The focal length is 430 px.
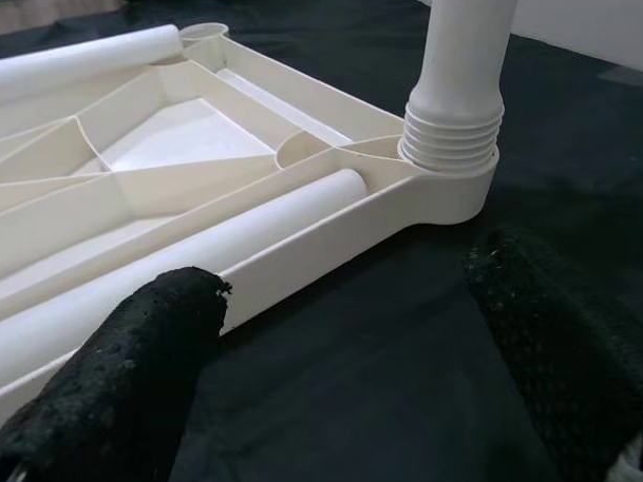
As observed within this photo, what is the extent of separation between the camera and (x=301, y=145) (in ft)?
0.839

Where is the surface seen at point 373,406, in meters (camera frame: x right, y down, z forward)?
(0.019, 0.060, 0.156)

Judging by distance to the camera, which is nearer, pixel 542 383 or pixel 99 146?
pixel 542 383

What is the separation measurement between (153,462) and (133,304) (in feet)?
0.085

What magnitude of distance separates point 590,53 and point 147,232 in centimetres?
41.7

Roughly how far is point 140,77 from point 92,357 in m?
0.343

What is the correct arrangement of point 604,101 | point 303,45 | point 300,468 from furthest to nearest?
point 303,45 → point 604,101 → point 300,468

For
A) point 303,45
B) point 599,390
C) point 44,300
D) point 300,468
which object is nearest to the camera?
point 599,390

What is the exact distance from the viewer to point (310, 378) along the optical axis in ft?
0.546

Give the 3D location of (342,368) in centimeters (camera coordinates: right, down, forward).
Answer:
(0.8, 5.0, 16.8)

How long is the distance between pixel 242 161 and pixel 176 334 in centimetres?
17.8

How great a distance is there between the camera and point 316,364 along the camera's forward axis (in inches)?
6.73

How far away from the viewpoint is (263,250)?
171 millimetres

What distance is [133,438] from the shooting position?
6.0 cm

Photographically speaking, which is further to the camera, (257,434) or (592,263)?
(592,263)

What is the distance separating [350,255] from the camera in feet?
0.666

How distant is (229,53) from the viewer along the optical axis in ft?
1.285

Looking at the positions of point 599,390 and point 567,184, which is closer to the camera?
point 599,390

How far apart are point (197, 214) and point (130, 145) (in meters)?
0.147

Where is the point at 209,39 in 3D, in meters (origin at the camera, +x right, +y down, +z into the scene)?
(-0.101, -0.181, 0.387)

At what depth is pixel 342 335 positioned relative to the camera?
0.179 metres

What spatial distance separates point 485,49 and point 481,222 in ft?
0.268

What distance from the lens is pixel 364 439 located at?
0.485 feet
